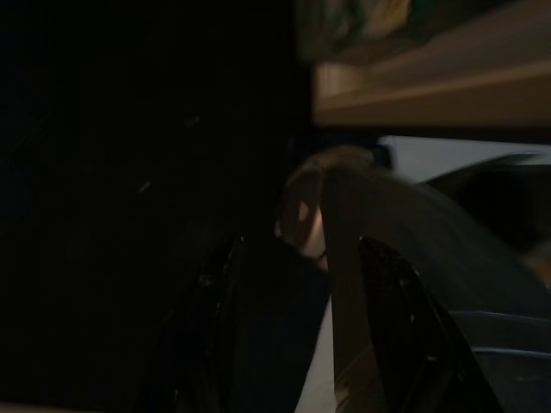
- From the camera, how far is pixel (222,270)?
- About 8.9 cm
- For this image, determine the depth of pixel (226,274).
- About 8.8 cm
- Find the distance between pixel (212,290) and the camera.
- About 8.2 cm
